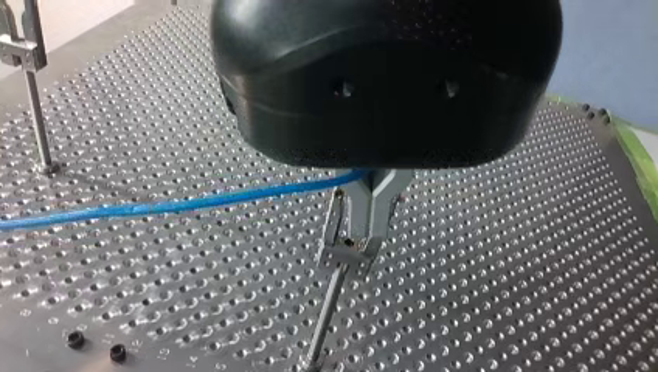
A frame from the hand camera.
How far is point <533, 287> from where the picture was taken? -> Depth: 45.6 centimeters.
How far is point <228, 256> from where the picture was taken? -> Depth: 40.6 centimeters.
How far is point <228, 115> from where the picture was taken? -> Depth: 57.7 centimeters.
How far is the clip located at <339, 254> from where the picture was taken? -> Depth: 26.5 centimeters.
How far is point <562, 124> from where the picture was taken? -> Depth: 77.0 centimeters.
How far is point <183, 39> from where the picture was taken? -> Depth: 71.4 centimeters.
